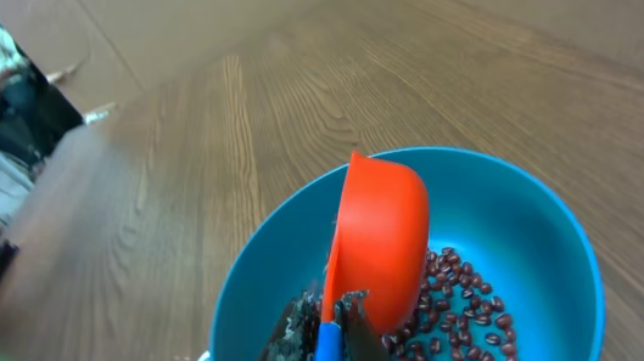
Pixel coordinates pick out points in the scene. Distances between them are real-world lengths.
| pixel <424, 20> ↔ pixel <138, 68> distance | 24.2 inches. |
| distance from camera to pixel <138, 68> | 34.1 inches. |
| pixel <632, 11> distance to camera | 12.9 inches. |
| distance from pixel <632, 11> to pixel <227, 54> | 29.3 inches. |
